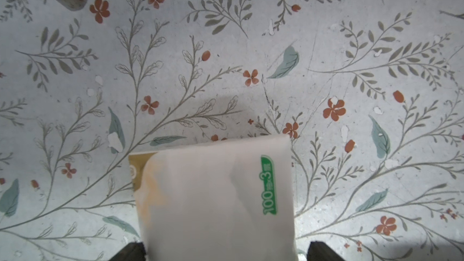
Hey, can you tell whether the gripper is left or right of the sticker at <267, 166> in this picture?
left
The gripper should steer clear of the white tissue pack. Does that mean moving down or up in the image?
down
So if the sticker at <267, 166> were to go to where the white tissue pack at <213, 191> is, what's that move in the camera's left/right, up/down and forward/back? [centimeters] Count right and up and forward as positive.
[-2.7, -1.2, +0.2]
